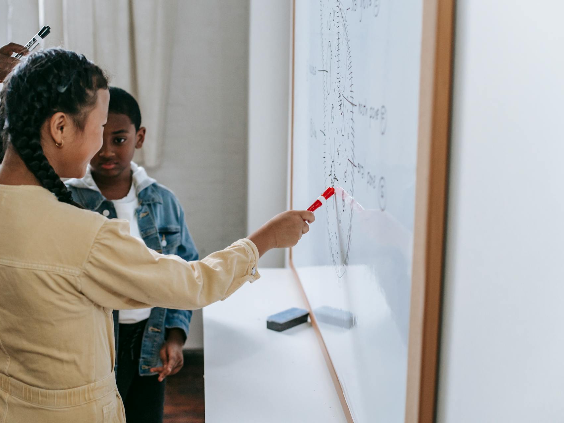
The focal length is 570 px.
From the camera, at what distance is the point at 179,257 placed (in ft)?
2.91

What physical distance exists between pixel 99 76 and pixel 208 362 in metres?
0.69

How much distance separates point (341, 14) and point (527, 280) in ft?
2.28

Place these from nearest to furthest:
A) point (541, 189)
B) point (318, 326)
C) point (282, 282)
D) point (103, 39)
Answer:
point (541, 189)
point (318, 326)
point (282, 282)
point (103, 39)

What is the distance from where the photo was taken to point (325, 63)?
3.90 feet

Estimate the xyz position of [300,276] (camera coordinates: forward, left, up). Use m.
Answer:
(1.68, -0.06, -0.19)

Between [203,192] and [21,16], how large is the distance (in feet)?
3.42

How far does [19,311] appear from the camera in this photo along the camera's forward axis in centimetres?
84

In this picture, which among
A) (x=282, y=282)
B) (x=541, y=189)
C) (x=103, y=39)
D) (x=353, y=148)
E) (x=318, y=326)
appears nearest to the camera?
(x=541, y=189)

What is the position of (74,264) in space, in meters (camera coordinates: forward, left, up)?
(0.81, 0.30, -0.08)

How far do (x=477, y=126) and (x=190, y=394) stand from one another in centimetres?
212

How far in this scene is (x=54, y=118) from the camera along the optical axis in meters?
0.84

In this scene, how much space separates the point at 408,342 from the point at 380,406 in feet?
0.62

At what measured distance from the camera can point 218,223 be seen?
253 cm

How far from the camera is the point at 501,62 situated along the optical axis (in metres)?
0.47

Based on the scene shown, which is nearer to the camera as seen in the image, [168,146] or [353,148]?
[353,148]

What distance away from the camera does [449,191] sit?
576mm

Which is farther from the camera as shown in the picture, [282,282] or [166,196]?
[282,282]

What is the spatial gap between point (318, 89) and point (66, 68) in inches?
24.1

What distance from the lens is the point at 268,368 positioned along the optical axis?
1.24 metres

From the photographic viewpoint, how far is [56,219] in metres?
0.81

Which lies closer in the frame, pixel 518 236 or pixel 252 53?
pixel 518 236

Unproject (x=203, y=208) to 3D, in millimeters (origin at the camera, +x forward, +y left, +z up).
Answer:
(2521, 352, 14)
